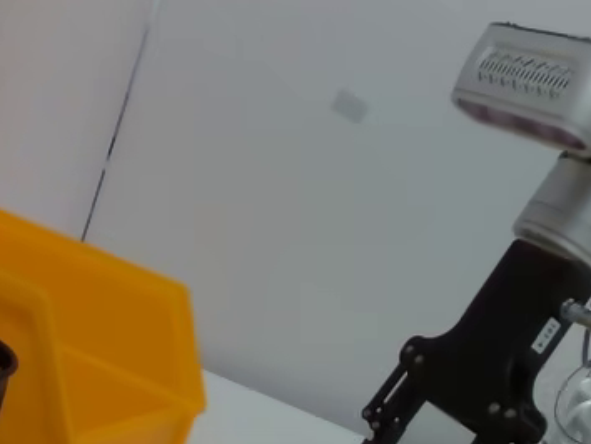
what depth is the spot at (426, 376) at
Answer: 50.6 cm.
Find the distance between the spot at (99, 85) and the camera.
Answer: 87.0 cm.
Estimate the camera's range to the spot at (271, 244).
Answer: 90.2 cm.
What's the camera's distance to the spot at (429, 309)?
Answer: 87.6 cm.
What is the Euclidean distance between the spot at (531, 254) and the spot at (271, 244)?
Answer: 42.0 cm.
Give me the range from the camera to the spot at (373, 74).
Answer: 88.3 cm.
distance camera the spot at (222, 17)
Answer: 90.7 cm.
